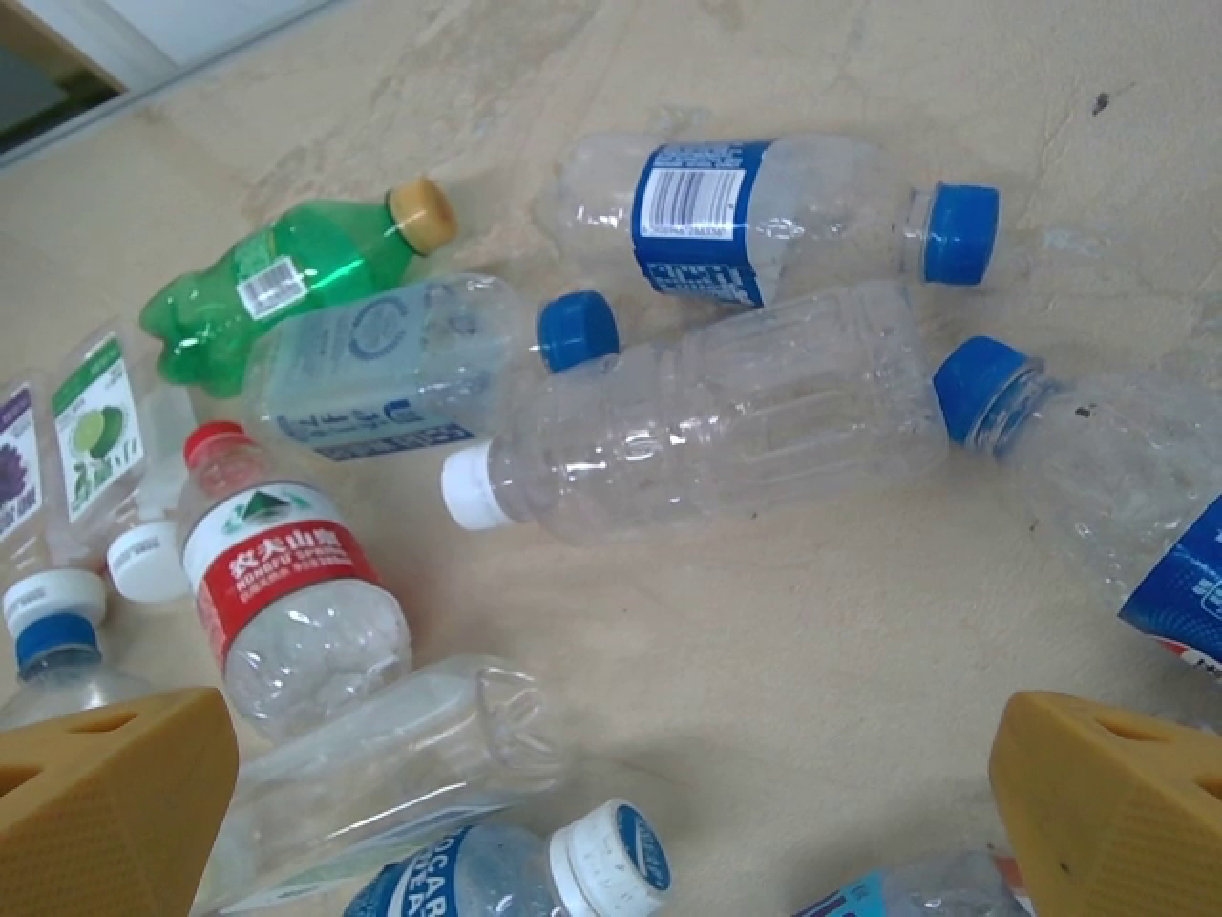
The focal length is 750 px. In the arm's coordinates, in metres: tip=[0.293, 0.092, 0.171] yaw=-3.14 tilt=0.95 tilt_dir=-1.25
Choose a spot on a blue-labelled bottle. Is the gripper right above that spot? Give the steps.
Blue-labelled bottle: pixel (1114, 453)
Where the gripper would land: (826, 758)
Error right in the image: about 0.082 m
Error up in the image: about 0.064 m
Image right, in the arm's axes = (cos(yaw), sin(yaw)) = (cos(-3.14), sin(-3.14)) = (-1.000, -0.002)
Image up, in the arm's axes = (-sin(yaw), cos(yaw)) = (0.002, -1.000)
Move = error right * image right + error up * image up = 0.082 * (-1.000, -0.002) + 0.064 * (0.002, -1.000) = (-0.082, -0.064) m
New position = tip + move = (0.293, 0.092) + (-0.082, -0.064) = (0.211, 0.028) m
Distance to move = sqrt((-0.082)^2 + (-0.064)^2) = 0.104 m
Lined up (within 0.02 m)? 0.104 >= 0.02, so no
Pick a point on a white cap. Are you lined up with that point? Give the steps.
White cap: pixel (468, 495)
Where the gripper would land: (826, 758)
Error right in the image: about -0.105 m
Error up in the image: about 0.084 m
Image right, in the arm's axes = (cos(yaw), sin(yaw)) = (cos(-3.14), sin(-3.14)) = (-1.000, -0.002)
Image up, in the arm's axes = (-sin(yaw), cos(yaw)) = (0.002, -1.000)
Move = error right * image right + error up * image up = -0.105 * (-1.000, -0.002) + 0.084 * (0.002, -1.000) = (0.105, -0.084) m
New position = tip + move = (0.293, 0.092) + (0.105, -0.084) = (0.398, 0.008) m
Distance to move = sqrt(0.105^2 + (-0.084)^2) = 0.134 m
Lined up (within 0.02 m)? 0.134 >= 0.02, so no
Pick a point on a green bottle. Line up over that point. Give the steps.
Green bottle: pixel (333, 253)
Where the gripper would land: (826, 758)
Error right in the image: about -0.181 m
Error up in the image: about 0.206 m
Image right, in the arm's axes = (cos(yaw), sin(yaw)) = (cos(-3.14), sin(-3.14)) = (-1.000, -0.002)
Image up, in the arm's axes = (-sin(yaw), cos(yaw)) = (0.002, -1.000)
Move = error right * image right + error up * image up = -0.181 * (-1.000, -0.002) + 0.206 * (0.002, -1.000) = (0.181, -0.206) m
New position = tip + move = (0.293, 0.092) + (0.181, -0.206) = (0.474, -0.114) m
Distance to move = sqrt(0.181^2 + (-0.206)^2) = 0.274 m
Lined up before the move (within 0.02 m)? 0.274 >= 0.02, so no
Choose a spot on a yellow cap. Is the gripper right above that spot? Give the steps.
Yellow cap: pixel (422, 211)
Where the gripper would land: (826, 758)
Error right in the image: about -0.141 m
Error up in the image: about 0.222 m
Image right, in the arm's axes = (cos(yaw), sin(yaw)) = (cos(-3.14), sin(-3.14)) = (-1.000, -0.002)
Image up, in the arm's axes = (-sin(yaw), cos(yaw)) = (0.002, -1.000)
Move = error right * image right + error up * image up = -0.141 * (-1.000, -0.002) + 0.222 * (0.002, -1.000) = (0.141, -0.222) m
New position = tip + move = (0.293, 0.092) + (0.141, -0.222) = (0.434, -0.130) m
Distance to move = sqrt(0.141^2 + (-0.222)^2) = 0.263 m
Lined up (within 0.02 m)? 0.263 >= 0.02, so no
